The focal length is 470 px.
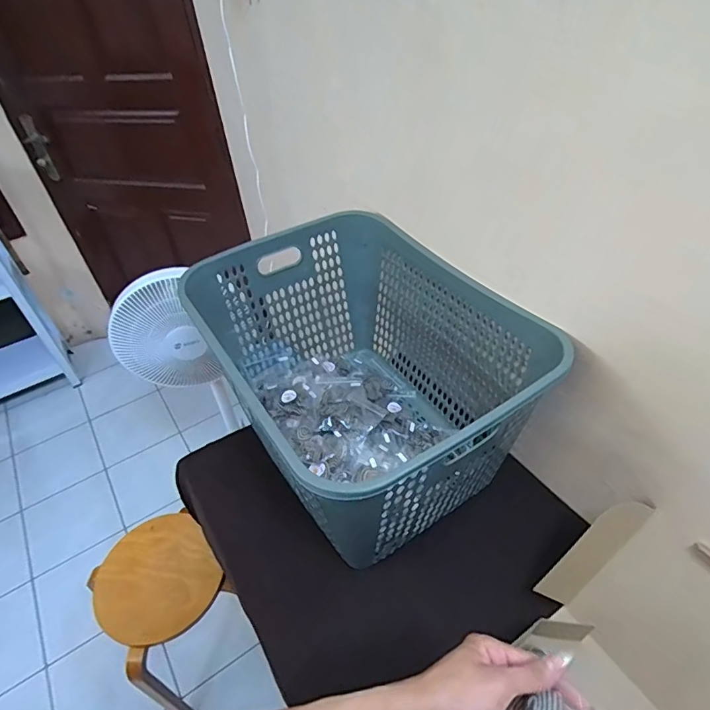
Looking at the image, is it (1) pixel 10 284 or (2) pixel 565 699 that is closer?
(2) pixel 565 699

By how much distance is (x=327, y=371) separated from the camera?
1037 millimetres

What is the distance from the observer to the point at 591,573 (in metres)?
0.70

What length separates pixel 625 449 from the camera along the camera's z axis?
71.3 centimetres

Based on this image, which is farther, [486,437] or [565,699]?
[486,437]

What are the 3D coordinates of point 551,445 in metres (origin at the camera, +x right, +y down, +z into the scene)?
(0.332, 0.153, 0.799)

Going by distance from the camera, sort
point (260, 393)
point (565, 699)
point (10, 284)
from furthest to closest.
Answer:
point (10, 284) → point (260, 393) → point (565, 699)

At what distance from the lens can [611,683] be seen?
0.65 meters

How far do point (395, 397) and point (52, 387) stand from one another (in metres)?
1.92

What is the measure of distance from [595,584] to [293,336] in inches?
27.95

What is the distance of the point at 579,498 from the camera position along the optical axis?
0.77 meters

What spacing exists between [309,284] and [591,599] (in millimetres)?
743

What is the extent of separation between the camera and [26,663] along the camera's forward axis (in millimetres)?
1659

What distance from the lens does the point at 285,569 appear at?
2.896 ft

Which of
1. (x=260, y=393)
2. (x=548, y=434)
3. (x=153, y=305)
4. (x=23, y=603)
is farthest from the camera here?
(x=23, y=603)

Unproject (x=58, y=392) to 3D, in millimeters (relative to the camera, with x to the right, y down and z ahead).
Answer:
(-1392, 175, 2226)

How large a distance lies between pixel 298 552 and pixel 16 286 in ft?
6.16

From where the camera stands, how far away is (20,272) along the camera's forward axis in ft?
6.75

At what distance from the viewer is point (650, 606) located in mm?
656

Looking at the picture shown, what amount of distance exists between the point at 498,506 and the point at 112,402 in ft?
6.16

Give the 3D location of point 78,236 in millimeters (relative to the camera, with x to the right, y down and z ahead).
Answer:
(-1237, -530, 2120)

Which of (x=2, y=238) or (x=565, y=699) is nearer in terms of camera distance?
(x=565, y=699)

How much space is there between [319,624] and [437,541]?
253 mm
